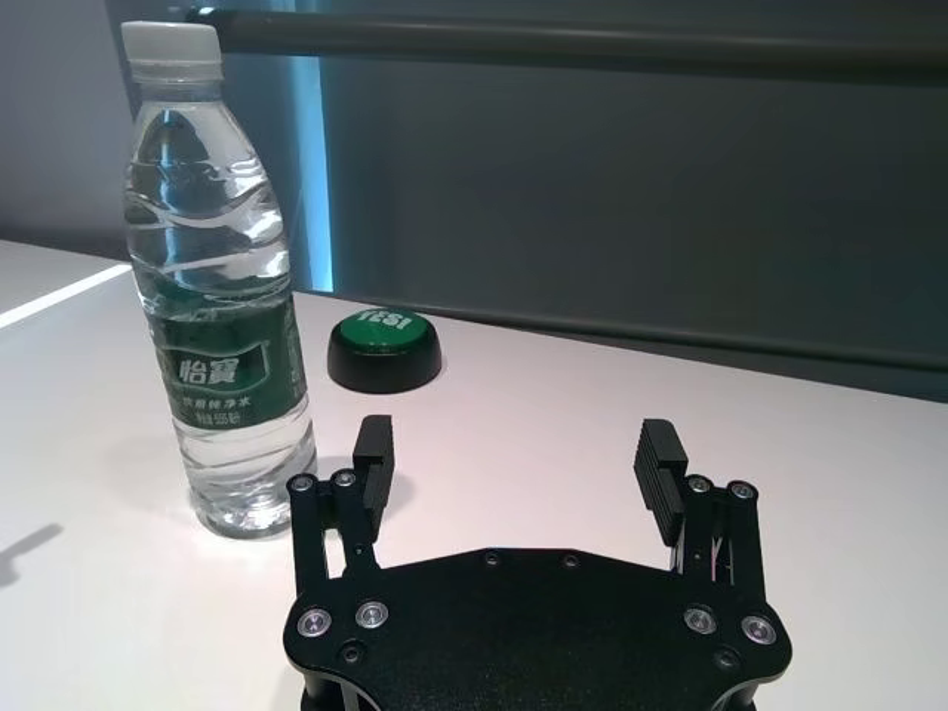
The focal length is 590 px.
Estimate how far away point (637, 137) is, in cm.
87.3
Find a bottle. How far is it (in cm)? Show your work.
Pixel: (209, 252)
Endpoints: (137, 291), (288, 259)
Apparent size = √((288 − 137)² + (291 − 259)²) = 154 px
True size ≈ 6.1 cm
Distance from the camera = focal length × true size ÷ apparent size = 590 × 6.1 ÷ 154 = 23.4 cm
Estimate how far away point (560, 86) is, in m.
0.862
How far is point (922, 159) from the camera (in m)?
0.811
